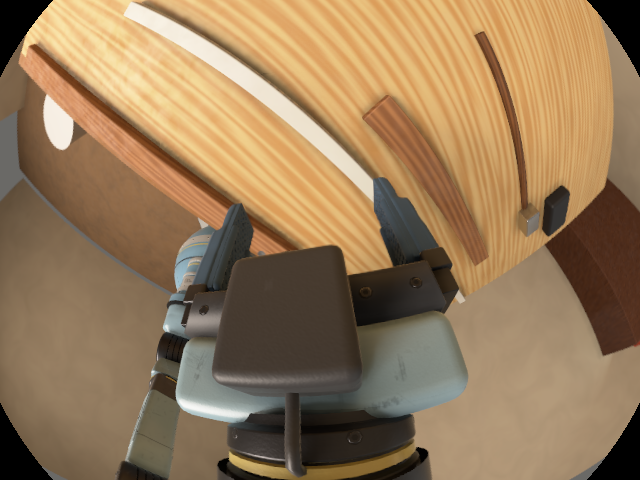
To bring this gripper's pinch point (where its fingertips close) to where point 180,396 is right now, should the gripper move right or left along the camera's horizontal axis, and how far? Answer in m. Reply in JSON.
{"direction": "left", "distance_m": 0.037}

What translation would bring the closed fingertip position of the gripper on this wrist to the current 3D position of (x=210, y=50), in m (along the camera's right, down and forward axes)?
(-0.150, -0.248, 0.041)

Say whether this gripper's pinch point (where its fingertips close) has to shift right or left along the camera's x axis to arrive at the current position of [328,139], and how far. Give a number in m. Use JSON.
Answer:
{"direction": "right", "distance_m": 0.021}

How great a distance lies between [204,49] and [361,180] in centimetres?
34.3

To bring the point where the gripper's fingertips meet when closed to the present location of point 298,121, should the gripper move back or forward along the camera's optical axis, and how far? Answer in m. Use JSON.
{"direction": "forward", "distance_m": 0.137}

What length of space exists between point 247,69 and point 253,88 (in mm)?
32

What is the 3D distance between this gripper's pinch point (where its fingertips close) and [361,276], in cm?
9.3

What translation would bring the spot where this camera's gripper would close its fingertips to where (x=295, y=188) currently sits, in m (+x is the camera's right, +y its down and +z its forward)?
(-0.039, -0.073, 0.248)

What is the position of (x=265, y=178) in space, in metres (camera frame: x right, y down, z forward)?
(-0.102, -0.115, 0.386)

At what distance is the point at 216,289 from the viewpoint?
97 millimetres

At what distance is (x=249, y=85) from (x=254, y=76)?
1.6cm

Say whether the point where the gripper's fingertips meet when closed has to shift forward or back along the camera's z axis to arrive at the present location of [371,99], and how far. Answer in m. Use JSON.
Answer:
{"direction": "forward", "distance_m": 0.134}

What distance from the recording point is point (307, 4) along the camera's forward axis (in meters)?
0.177

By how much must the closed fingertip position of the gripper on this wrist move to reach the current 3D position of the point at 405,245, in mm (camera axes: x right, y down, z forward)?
(47, 28, -61)

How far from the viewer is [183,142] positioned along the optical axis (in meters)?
0.316

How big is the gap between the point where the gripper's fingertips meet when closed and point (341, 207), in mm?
291

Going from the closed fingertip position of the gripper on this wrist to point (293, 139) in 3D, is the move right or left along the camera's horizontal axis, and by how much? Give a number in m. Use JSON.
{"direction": "left", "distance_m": 0.037}

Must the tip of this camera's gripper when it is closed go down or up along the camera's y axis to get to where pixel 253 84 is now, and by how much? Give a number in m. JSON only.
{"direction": "up", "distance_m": 0.200}

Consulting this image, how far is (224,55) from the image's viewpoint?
0.681 ft

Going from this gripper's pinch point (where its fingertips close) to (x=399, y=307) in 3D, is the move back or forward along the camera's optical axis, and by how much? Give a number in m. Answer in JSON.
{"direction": "back", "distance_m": 0.094}
